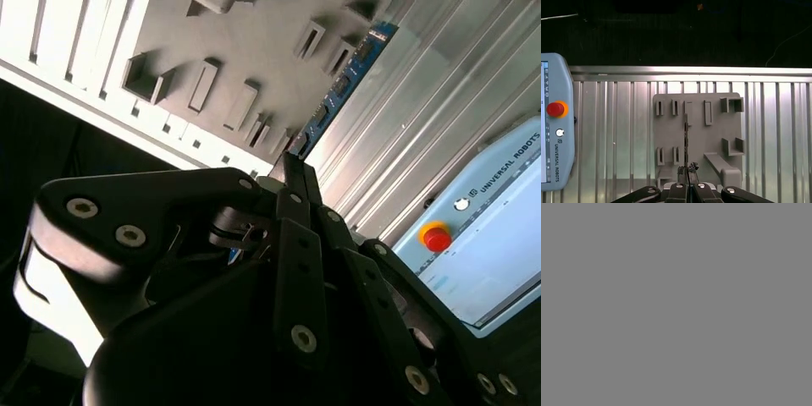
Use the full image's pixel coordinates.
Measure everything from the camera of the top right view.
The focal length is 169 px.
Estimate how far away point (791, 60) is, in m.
1.292
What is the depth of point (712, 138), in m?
0.396
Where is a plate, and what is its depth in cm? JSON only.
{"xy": [710, 140], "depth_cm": 39.6}
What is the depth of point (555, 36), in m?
1.231
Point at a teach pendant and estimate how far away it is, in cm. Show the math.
Location: (553, 122)
Edges: (558, 54), (558, 190)
Span in the image = 190 − 54 = 136 px
True span ≈ 29.1 cm
Depth = focal length × true span ÷ span in the image = 169 × 29.1 ÷ 136 = 36.2 cm
